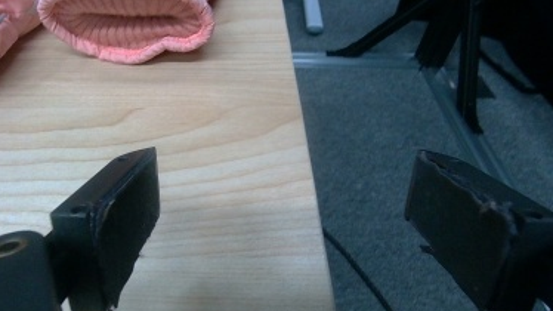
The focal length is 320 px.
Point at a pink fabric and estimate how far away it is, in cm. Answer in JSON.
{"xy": [126, 17], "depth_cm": 19.0}
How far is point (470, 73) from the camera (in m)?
0.992
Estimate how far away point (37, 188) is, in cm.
14.7
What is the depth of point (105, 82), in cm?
19.5
